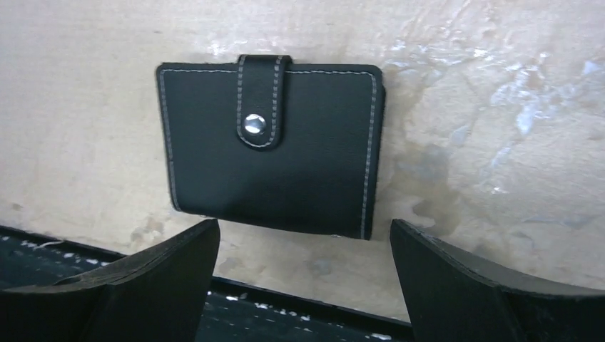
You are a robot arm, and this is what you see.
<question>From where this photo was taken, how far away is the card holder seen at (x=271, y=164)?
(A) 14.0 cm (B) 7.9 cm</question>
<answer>A</answer>
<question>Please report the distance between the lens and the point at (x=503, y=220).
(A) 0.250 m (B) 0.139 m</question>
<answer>B</answer>
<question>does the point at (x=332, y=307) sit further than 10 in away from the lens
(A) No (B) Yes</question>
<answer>A</answer>
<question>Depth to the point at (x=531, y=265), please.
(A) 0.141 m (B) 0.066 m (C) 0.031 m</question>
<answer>A</answer>
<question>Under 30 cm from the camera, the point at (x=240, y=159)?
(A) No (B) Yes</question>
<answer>B</answer>
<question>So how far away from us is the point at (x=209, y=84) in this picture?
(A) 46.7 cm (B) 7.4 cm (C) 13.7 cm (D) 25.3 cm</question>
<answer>C</answer>
